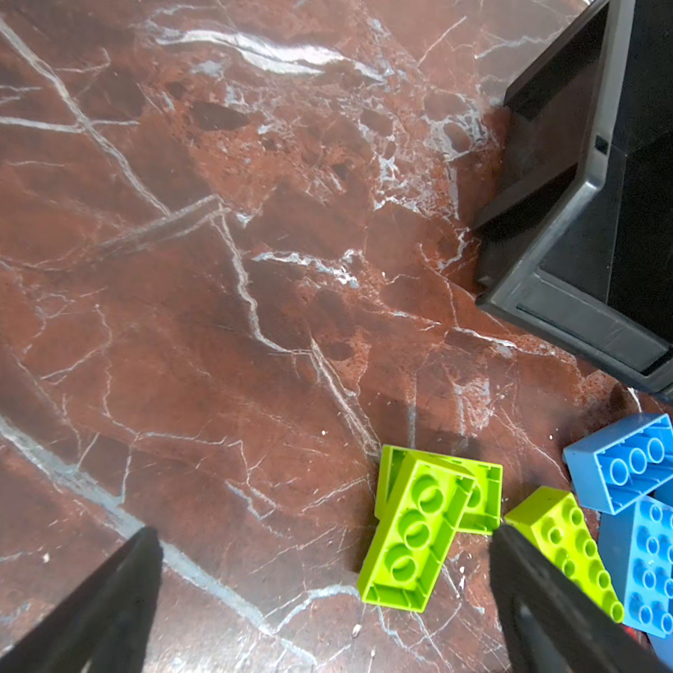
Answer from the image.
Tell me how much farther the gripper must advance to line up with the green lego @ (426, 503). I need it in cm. 5.7 centimetres
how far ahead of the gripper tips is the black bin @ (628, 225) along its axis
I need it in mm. 195 millimetres
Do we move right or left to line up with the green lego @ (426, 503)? right
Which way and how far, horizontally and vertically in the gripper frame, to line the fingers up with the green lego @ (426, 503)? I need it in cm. right: 4.6 centimetres; down: 5.2 centimetres
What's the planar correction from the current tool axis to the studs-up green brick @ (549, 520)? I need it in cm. right: 11.4 centimetres; down: 7.7 centimetres
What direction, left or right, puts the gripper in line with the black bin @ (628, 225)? right
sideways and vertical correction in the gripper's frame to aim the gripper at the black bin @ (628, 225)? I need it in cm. right: 20.4 centimetres; up: 3.5 centimetres
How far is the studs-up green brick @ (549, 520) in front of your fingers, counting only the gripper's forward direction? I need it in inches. 2.7 inches
